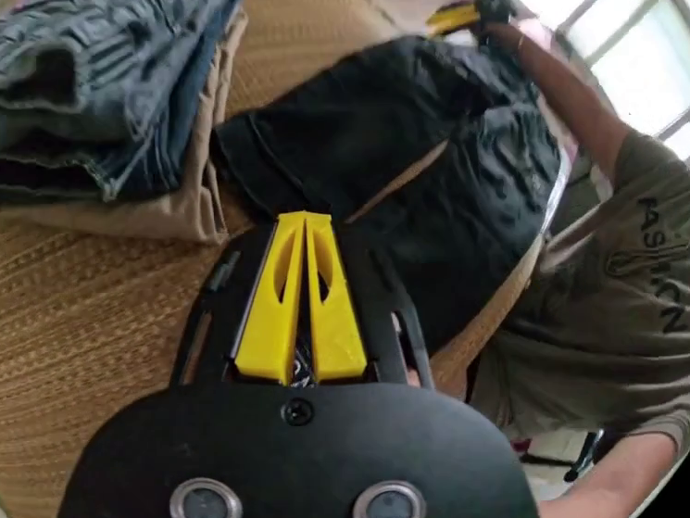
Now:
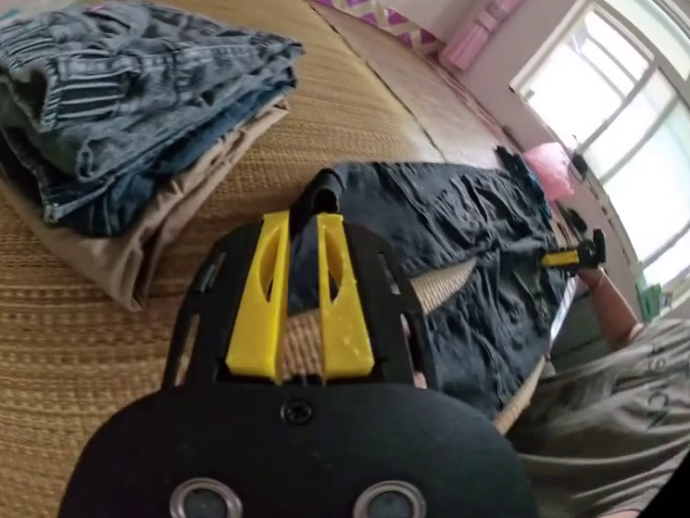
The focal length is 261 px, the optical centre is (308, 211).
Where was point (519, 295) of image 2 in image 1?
[505, 170]
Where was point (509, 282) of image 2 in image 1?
[493, 157]
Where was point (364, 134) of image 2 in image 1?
[309, 24]
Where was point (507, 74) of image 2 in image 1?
out of view
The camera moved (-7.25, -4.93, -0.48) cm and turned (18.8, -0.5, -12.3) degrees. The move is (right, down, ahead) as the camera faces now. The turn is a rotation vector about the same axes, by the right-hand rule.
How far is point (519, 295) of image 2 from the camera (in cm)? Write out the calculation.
Same point in image 1: (505, 170)
Lens distortion: too large to triangulate
Depth by eye: about 65.6 cm
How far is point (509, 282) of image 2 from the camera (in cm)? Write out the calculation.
Same point in image 1: (493, 157)
Lens distortion: too large to triangulate
Depth by eye: about 66.5 cm
